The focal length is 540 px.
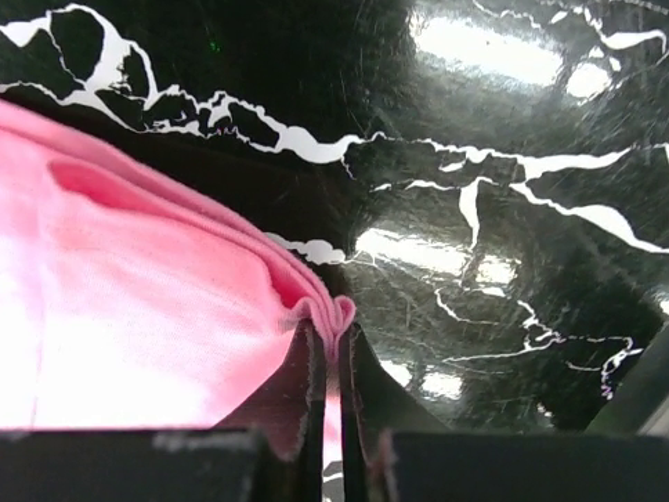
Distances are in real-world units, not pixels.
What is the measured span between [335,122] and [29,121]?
0.256 feet

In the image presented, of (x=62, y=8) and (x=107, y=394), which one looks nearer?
(x=62, y=8)

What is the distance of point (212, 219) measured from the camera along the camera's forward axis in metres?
0.148

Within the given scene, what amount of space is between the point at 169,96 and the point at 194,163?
0.019 meters

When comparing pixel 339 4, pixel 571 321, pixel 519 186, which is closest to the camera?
pixel 339 4

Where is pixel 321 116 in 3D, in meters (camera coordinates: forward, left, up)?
(0.145, 0.003, 0.036)

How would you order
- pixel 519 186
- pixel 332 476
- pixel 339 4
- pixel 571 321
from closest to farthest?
pixel 332 476, pixel 339 4, pixel 519 186, pixel 571 321

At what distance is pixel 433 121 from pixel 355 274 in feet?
0.173

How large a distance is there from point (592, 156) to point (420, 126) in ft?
0.163

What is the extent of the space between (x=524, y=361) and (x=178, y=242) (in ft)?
0.407

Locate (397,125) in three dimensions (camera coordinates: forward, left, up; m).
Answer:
(0.146, -0.017, 0.034)

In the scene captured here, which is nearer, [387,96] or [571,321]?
[387,96]

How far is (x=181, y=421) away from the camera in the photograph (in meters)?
0.175

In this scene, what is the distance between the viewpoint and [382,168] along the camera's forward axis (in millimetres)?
153

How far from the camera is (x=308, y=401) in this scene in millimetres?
91

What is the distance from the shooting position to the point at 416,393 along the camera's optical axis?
19.6 centimetres

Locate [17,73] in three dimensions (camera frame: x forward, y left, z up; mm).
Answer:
(139, 81, 45)

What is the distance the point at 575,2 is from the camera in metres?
0.131

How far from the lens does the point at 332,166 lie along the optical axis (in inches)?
6.00

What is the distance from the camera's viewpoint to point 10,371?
0.554ft

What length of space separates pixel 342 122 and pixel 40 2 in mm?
78

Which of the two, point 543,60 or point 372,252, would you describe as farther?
point 372,252

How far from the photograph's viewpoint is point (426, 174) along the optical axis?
154 mm
